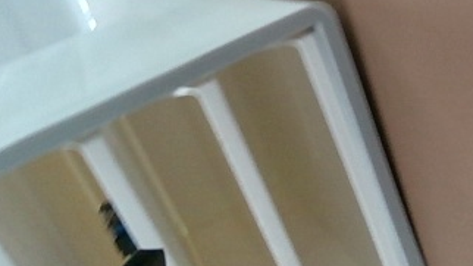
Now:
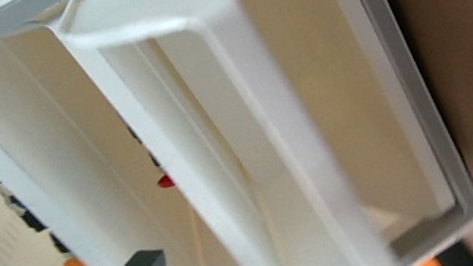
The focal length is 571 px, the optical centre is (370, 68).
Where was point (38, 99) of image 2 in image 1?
[31, 210]
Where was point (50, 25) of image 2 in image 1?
[82, 146]
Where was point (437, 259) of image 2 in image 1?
out of view
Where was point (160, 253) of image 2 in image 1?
on the gripper
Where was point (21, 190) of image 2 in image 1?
out of view
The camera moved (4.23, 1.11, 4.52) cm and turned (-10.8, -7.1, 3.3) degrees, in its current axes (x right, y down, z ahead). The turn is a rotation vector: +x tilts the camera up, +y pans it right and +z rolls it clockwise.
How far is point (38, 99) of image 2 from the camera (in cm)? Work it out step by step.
Same point in image 1: (31, 210)
Lens distortion: small
Without the rotation = (31, 210) rotated by (10.8, 7.1, -3.3) degrees = (134, 110)
Shift in x = 134 − 38 = 96 px
Pixels from centre = 134 − 370 = -236 px
Depth = (focal length × move right − pixels from centre × move ahead) / shift = (571 × 4.23 − (-236) × 4.52) / 96 = (2415.33 − (-1066.72)) / 96 = 3482.05 / 96 = 36.3 cm
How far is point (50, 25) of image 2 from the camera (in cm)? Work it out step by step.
Same point in image 1: (82, 146)
Lens distortion: small
Without the rotation = (82, 146) rotated by (10.8, 7.1, -3.3) degrees = (170, 50)
Shift in x = 170 − 50 = 120 px
Pixels from centre = 170 − 370 = -200 px
Depth = (focal length × move right − pixels from centre × move ahead) / shift = (571 × 4.23 − (-200) × 4.52) / 120 = (2415.33 − (-904)) / 120 = 3319.33 / 120 = 27.7 cm
